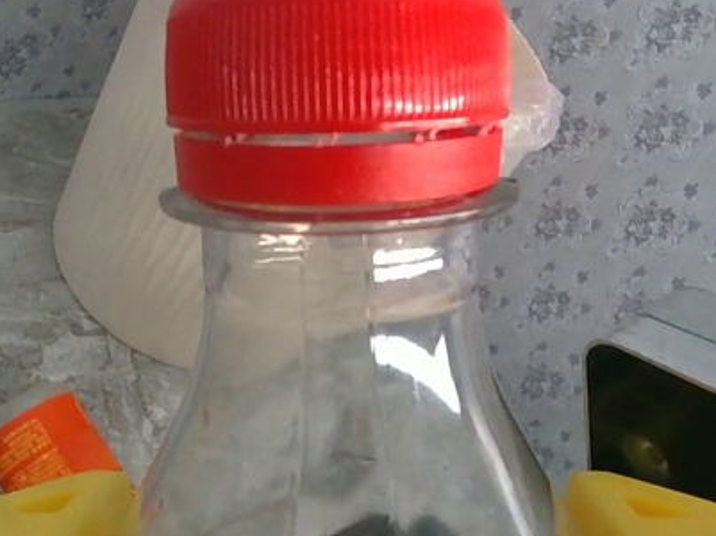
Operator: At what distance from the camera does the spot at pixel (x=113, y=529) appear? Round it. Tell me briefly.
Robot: Estimated at 0.09 m.
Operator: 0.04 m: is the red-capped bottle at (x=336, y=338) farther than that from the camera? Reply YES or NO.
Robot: YES
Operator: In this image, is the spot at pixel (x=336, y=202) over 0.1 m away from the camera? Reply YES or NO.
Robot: NO
